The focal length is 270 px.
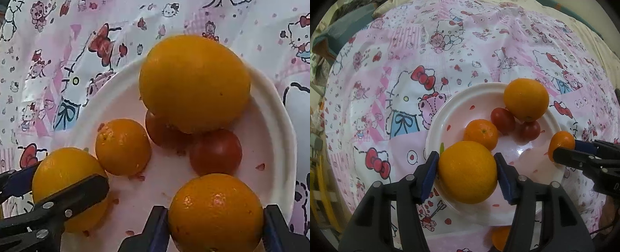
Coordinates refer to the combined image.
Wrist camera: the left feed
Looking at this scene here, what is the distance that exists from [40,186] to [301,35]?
0.666 feet

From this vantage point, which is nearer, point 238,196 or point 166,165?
point 238,196

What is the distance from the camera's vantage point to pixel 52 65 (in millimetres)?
357

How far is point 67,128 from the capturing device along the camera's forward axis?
279 mm

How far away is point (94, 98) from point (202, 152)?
0.13 m

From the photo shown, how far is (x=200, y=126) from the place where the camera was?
150mm

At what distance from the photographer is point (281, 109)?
136 mm

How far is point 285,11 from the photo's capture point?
0.544 ft

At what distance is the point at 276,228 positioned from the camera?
0.287 feet

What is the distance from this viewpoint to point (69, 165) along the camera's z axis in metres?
0.18

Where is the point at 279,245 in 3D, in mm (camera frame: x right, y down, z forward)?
(40, 40, 77)

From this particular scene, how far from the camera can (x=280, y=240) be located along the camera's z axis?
0.08 meters

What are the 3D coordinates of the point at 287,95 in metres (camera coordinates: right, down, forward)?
(0.076, -0.019, 0.145)

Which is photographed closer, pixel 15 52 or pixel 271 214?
pixel 271 214

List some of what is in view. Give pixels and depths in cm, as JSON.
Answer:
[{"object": "white plate", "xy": [282, 132], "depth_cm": 13.3}, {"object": "smaller orange", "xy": [215, 221], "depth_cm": 9.8}]

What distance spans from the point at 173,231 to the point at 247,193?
1.37 inches

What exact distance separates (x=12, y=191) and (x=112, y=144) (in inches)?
3.61

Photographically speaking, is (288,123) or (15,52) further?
(15,52)
